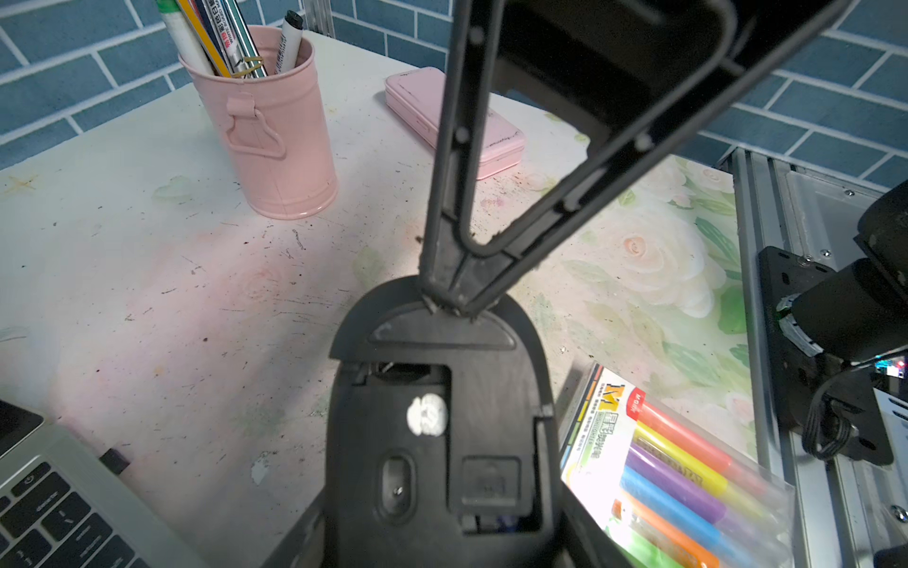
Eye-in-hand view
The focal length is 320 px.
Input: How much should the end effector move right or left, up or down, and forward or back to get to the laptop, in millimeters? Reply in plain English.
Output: 201 mm to the left, 87 mm down and 41 mm forward to reach the laptop.
